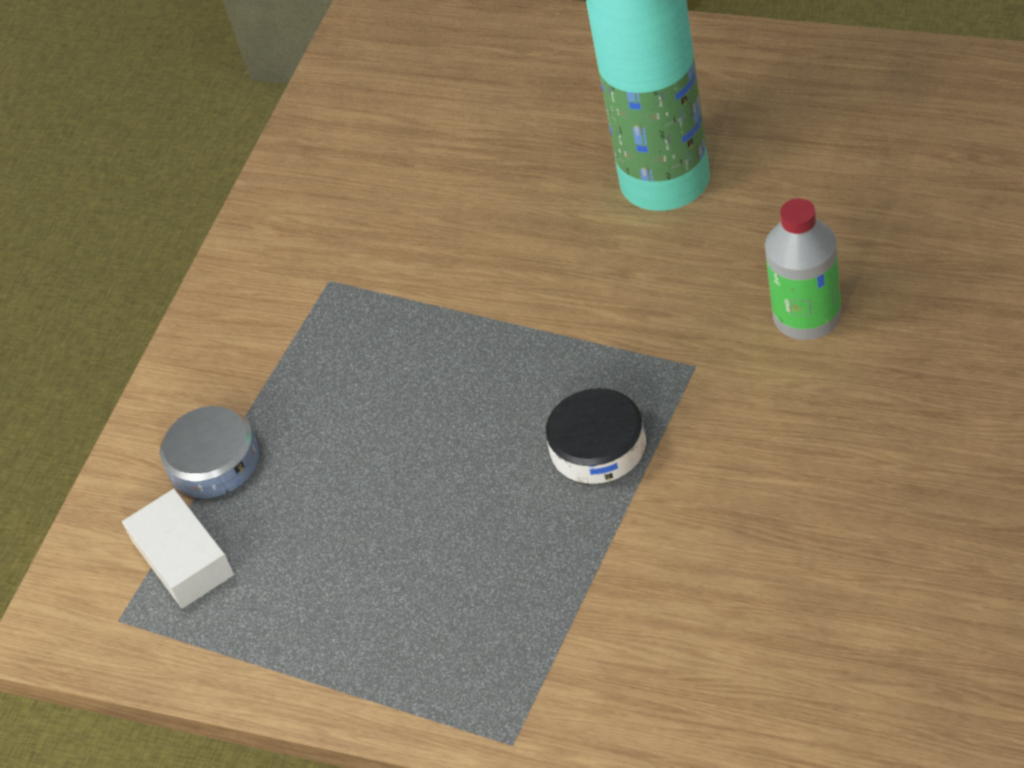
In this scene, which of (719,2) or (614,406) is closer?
(614,406)

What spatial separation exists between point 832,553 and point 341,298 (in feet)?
1.823

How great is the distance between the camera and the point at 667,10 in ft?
6.206

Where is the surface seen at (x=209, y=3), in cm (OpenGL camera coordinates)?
(-53.5, 67.3, -381.7)

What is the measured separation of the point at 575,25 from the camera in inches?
88.83

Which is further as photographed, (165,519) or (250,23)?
(250,23)

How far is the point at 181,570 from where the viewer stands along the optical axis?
184.8 centimetres

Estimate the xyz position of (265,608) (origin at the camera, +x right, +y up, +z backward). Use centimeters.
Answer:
(-21.1, -19.2, -185.0)

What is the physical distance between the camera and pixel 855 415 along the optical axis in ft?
6.152

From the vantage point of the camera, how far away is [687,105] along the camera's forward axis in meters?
1.982

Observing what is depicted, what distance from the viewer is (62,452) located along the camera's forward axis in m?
3.209

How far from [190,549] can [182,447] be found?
0.114 metres

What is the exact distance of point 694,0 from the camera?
11.754ft

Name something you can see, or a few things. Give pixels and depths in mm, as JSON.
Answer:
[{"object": "bottle", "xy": [803, 273], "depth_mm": 1869}, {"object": "can", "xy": [595, 436], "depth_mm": 1863}]

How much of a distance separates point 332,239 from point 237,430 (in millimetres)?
268

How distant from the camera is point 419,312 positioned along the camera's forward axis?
203.6 cm

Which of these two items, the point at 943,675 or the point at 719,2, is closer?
the point at 943,675

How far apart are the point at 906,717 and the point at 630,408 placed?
0.369 meters
